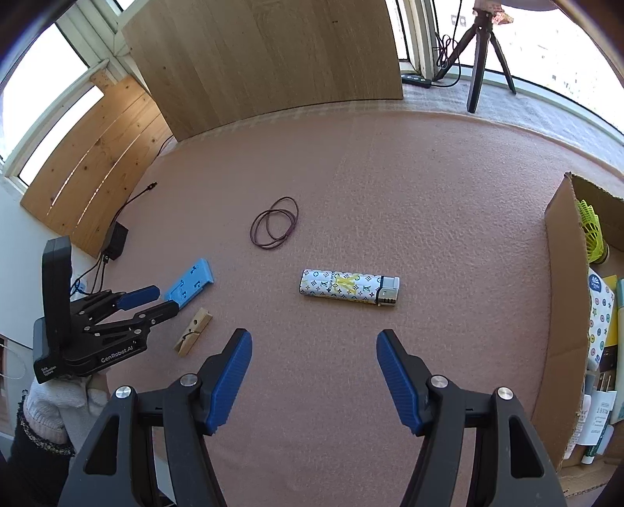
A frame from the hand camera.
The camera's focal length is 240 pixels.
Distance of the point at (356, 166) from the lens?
25.8 centimeters
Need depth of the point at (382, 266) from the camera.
20.0 centimeters
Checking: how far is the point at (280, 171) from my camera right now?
29.4 centimeters
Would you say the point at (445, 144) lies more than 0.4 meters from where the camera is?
no
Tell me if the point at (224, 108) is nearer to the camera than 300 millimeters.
no
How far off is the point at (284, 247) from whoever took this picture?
23.9 centimeters
